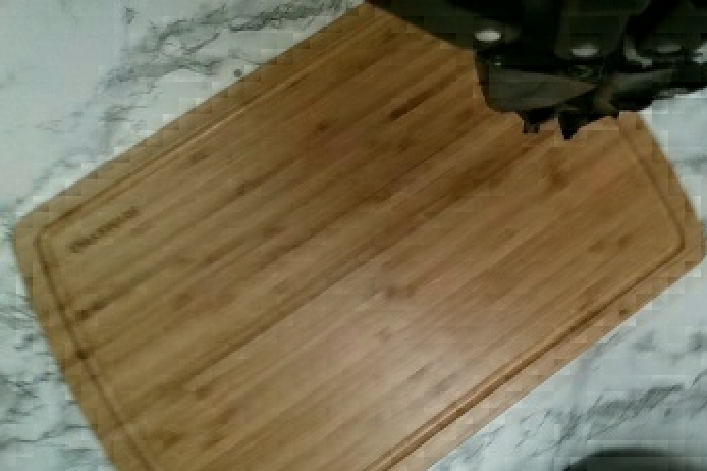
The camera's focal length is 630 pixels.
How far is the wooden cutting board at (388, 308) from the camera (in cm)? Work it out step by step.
Real span ≈ 29.2 cm
Edges: (246, 80), (467, 434)
Apparent span = √((467 - 246)² + (434 - 80)²) = 417 px
Distance from the camera = focal length × real span / apparent span = 630 × 29.2 / 417 = 44.1 cm
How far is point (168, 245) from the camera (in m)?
0.43
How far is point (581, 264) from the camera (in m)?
0.44
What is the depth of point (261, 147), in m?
0.44
